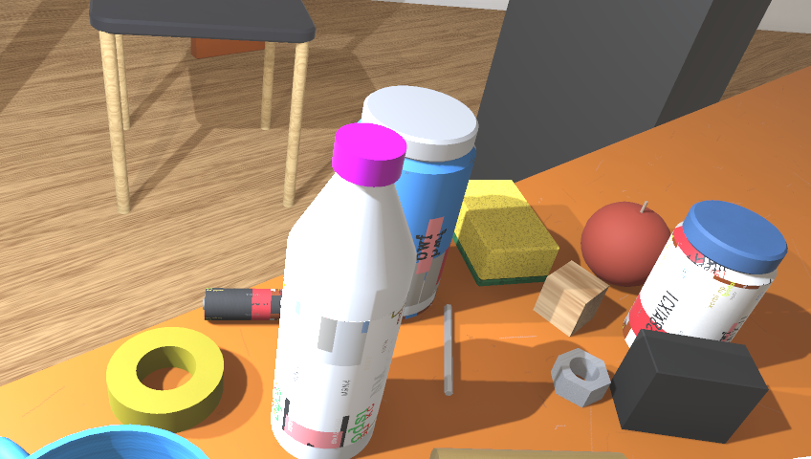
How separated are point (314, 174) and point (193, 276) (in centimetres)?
50.4

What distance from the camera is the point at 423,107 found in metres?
0.40

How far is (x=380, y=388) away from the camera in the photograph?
13.38 inches

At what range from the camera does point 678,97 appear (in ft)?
4.17

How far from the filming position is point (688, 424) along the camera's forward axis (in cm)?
40.8

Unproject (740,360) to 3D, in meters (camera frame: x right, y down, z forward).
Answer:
(0.208, 0.081, 0.402)

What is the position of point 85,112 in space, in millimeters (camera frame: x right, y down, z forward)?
(-887, -325, 1793)

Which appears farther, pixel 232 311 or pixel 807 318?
pixel 807 318

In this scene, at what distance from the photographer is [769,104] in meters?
0.94

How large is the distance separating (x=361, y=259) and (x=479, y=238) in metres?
0.23

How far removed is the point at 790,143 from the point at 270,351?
2.457ft

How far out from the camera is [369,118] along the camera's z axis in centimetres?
37.6

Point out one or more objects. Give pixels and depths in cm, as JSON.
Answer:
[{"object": "bottle", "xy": [343, 299], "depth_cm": 28.1}, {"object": "sponge", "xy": [502, 235], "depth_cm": 49.5}]

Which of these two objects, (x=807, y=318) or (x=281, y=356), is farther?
(x=807, y=318)

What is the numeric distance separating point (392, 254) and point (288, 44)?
2.28 metres

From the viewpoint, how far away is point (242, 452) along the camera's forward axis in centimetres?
35.3

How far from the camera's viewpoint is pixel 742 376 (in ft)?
1.28

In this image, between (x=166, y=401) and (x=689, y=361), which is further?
(x=689, y=361)
